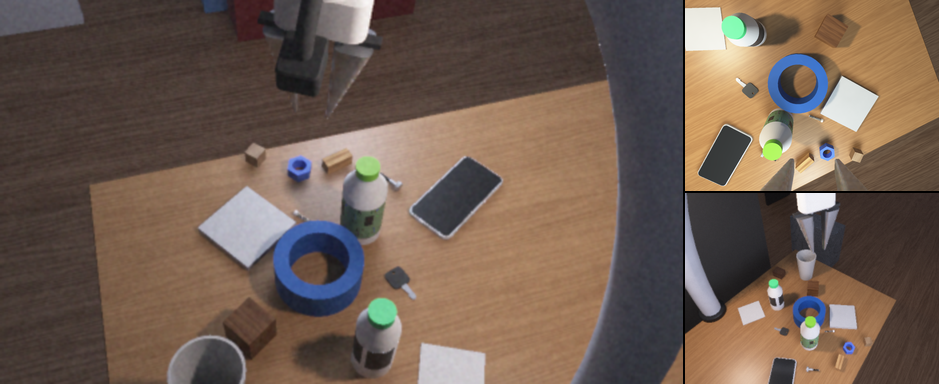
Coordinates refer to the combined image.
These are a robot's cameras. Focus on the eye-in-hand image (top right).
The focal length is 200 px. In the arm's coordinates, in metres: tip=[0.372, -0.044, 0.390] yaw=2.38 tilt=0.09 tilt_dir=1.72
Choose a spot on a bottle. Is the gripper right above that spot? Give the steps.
Bottle: at (777, 134)
Where the gripper would land: (804, 83)
Offset right in the picture ≈ -0.049 m
Offset up in the picture ≈ -0.063 m
Picture right, in the arm's axes = (cos(yaw), sin(yaw)) = (cos(2.38), sin(2.38)) = (-0.724, 0.690)
Picture up, in the arm's axes = (-sin(yaw), cos(yaw)) = (-0.690, -0.724)
Move = offset right × picture right + offset up × picture up = -0.049 × (-0.724, 0.690) + (-0.063) × (-0.690, -0.724) = (0.079, 0.012) m
New position = tip + move = (0.372, -0.044) + (0.079, 0.012) = (0.451, -0.032) m
Distance to move = √(0.079² + 0.012²) = 0.080 m
Lined up (within 0.02 m)? 0.080 ≥ 0.02, so no
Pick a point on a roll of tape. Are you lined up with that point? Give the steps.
Roll of tape: at (792, 101)
Where the gripper would land: (804, 83)
Offset right in the picture ≈ -0.026 m
Offset up in the picture ≈ -0.029 m
Picture right, in the arm's axes = (cos(yaw), sin(yaw)) = (cos(2.38), sin(2.38)) = (-0.724, 0.690)
Picture up, in the arm's axes = (-sin(yaw), cos(yaw)) = (-0.690, -0.724)
Move = offset right × picture right + offset up × picture up = -0.026 × (-0.724, 0.690) + (-0.029) × (-0.690, -0.724) = (0.039, 0.003) m
New position = tip + move = (0.372, -0.044) + (0.039, 0.003) = (0.411, -0.041) m
Distance to move = √(0.039² + 0.003²) = 0.039 m
Lined up (within 0.02 m)? 0.039 ≥ 0.02, so no
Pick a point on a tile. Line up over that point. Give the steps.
Tile: at (848, 104)
Where the gripper would land: (804, 83)
Offset right in the picture ≈ 0.095 m
Offset up in the picture ≈ -0.043 m
Picture right, in the arm's axes = (cos(yaw), sin(yaw)) = (cos(2.38), sin(2.38)) = (-0.724, 0.690)
Picture up, in the arm's axes = (-sin(yaw), cos(yaw)) = (-0.690, -0.724)
Move = offset right × picture right + offset up × picture up = 0.095 × (-0.724, 0.690) + (-0.043) × (-0.690, -0.724) = (-0.039, 0.097) m
New position = tip + move = (0.372, -0.044) + (-0.039, 0.097) = (0.333, 0.053) m
Distance to move = √((-0.039)² + 0.097²) = 0.105 m
Lined up before the move (within 0.02 m)? 0.105 ≥ 0.02, so no
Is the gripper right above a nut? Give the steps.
Nut: at (828, 155)
Where the gripper would land: (804, 83)
Offset right in the picture ≈ 0.053 m
Offset up in the picture ≈ -0.166 m
Picture right, in the arm's axes = (cos(yaw), sin(yaw)) = (cos(2.38), sin(2.38)) = (-0.724, 0.690)
Picture up, in the arm's axes = (-sin(yaw), cos(yaw)) = (-0.690, -0.724)
Move = offset right × picture right + offset up × picture up = 0.053 × (-0.724, 0.690) + (-0.166) × (-0.690, -0.724) = (0.076, 0.157) m
New position = tip + move = (0.372, -0.044) + (0.076, 0.157) = (0.448, 0.113) m
Distance to move = √(0.076² + 0.157²) = 0.174 m
Lined up (within 0.02 m)? 0.174 ≥ 0.02, so no
